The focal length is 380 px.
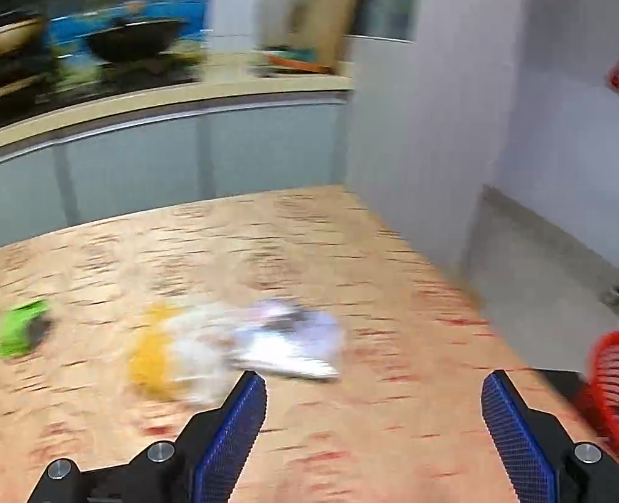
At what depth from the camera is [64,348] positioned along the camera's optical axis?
27.5 centimetres

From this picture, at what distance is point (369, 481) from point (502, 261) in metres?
1.688

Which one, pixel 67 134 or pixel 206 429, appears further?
pixel 67 134

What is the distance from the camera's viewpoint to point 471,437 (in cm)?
21.8

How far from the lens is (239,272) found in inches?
14.71

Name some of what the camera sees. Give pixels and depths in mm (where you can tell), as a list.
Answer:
- small green scrap [24, 327]
- rose-patterned cloth [311, 489]: 192 mm

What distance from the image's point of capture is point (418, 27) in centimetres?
65.6

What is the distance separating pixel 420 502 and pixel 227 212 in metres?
0.393

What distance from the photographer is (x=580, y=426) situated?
212 millimetres

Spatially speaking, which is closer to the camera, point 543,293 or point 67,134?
point 67,134

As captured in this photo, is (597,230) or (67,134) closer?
(67,134)

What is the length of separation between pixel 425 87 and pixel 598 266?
1.566 m

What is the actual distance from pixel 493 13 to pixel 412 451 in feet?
2.991

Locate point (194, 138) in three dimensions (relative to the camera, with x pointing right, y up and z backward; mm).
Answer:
(-284, 275, -862)

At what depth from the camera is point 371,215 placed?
0.485 meters

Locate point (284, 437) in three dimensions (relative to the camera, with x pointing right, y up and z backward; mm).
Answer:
(-20, -119, -224)

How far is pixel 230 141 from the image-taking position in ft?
2.968

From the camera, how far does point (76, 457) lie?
7.62 inches
